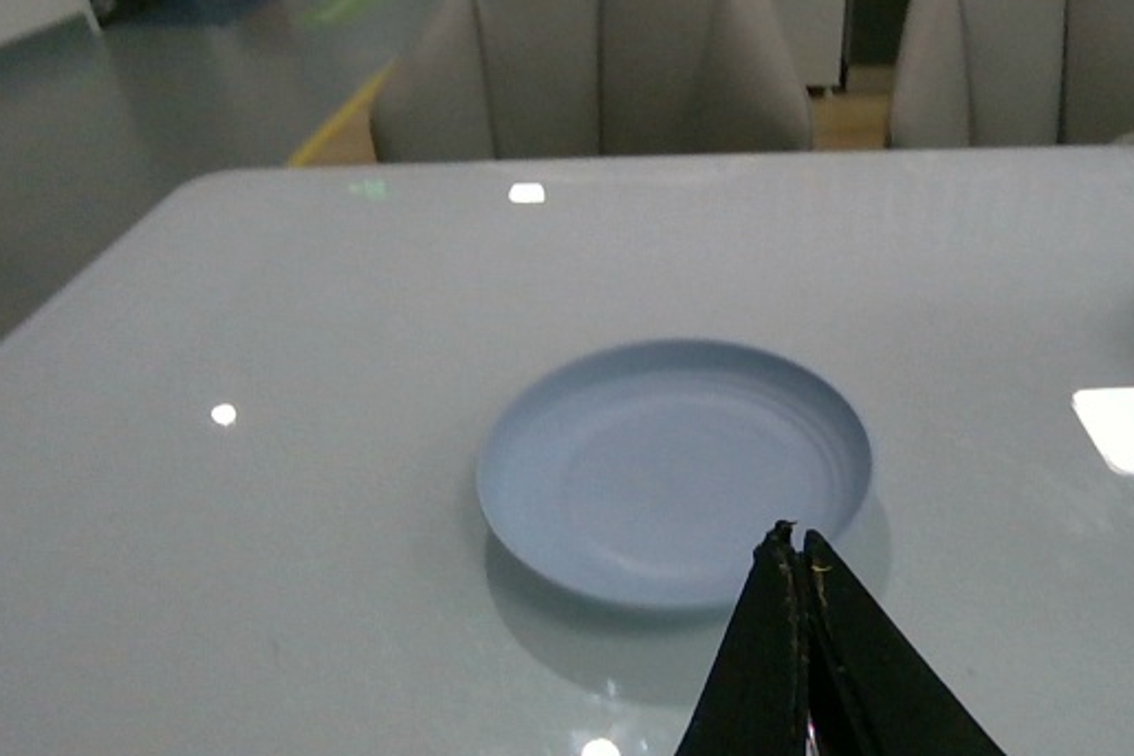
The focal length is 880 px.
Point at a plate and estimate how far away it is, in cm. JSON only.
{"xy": [635, 474], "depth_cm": 46.1}
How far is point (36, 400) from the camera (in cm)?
53.6
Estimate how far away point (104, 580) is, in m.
0.413
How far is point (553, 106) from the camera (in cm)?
101.4
